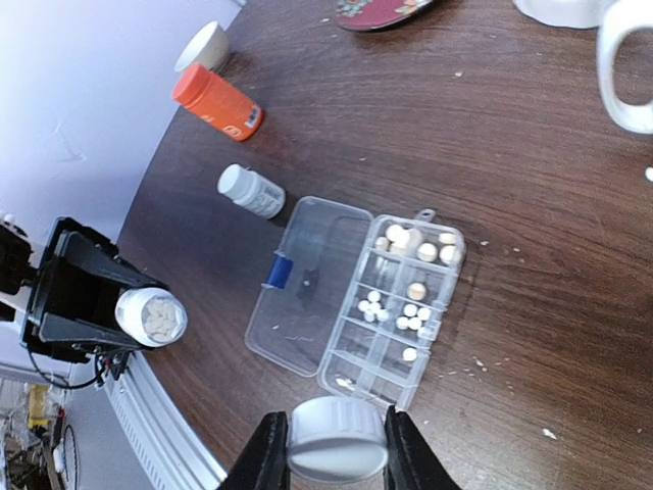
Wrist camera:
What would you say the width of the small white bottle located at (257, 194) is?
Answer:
32mm
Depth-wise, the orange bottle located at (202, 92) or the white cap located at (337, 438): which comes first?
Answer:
the white cap
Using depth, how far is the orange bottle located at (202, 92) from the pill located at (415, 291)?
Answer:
305mm
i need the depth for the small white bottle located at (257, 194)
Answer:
305mm
